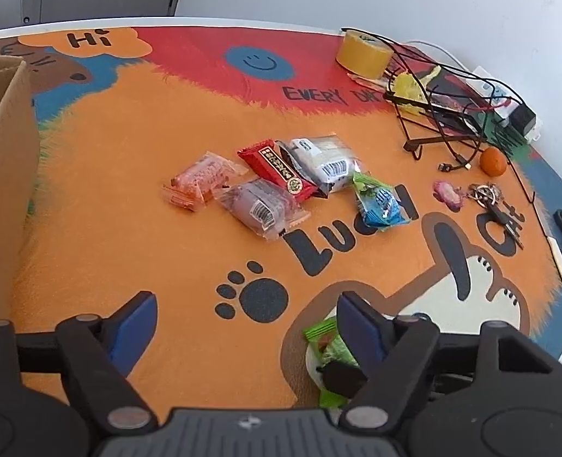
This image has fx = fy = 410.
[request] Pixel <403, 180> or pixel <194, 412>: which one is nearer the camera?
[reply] The nearer one is pixel <194, 412>.
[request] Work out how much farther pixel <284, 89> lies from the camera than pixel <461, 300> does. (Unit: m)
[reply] Depth difference is 0.13m.
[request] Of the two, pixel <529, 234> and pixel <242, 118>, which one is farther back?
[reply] Pixel <529, 234>, by depth.
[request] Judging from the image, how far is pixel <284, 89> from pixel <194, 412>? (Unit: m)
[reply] It comes to 0.45m.
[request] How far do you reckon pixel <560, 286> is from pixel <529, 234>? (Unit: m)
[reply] I get 0.08m.
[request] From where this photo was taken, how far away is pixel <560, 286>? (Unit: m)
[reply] About 0.42m from the camera.
